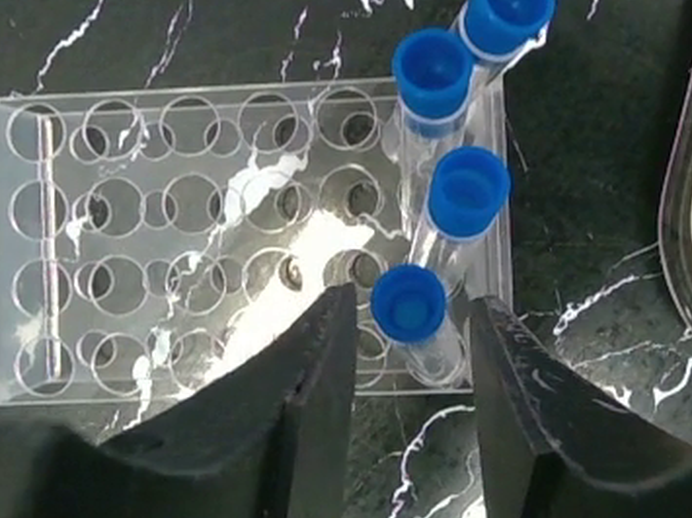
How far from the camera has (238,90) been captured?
0.215 meters

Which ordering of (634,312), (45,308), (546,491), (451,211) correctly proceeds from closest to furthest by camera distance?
(546,491) < (451,211) < (634,312) < (45,308)

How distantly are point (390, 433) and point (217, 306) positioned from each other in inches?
2.36

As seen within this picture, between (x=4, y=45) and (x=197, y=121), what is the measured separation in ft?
0.201

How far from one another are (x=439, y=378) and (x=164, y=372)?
0.078m

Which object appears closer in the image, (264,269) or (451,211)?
(451,211)

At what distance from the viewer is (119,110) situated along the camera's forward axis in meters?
0.220

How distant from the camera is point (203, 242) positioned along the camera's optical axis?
0.714ft

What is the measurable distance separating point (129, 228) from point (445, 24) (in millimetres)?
105

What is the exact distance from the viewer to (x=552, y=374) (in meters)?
0.101

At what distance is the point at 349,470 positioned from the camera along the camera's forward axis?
217mm

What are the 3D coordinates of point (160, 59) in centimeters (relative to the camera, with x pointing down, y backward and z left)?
(-5.7, -21.8, 5.2)

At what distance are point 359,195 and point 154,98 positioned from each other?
6.5 centimetres

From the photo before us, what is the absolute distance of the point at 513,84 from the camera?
20.5cm

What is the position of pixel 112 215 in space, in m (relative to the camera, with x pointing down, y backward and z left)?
(-0.013, -0.221, 0.065)

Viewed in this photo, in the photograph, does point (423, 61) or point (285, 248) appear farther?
point (285, 248)

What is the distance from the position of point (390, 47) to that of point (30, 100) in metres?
0.104

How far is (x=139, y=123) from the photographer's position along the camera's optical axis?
8.63 inches

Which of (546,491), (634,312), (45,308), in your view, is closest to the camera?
(546,491)

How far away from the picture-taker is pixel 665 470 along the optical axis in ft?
0.222

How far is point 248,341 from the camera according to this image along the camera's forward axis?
218 millimetres

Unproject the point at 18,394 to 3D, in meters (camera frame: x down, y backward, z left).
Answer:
(0.038, -0.229, 0.093)
